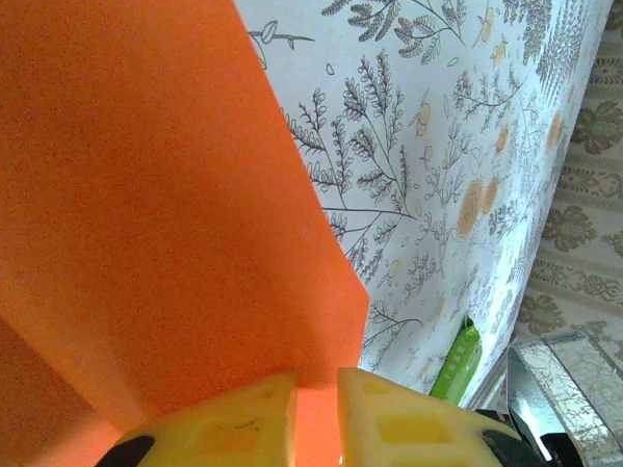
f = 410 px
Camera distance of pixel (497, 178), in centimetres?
Somewhere near 29.0 cm.
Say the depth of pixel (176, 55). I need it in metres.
Estimated at 0.076 m.
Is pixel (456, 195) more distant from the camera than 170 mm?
Yes
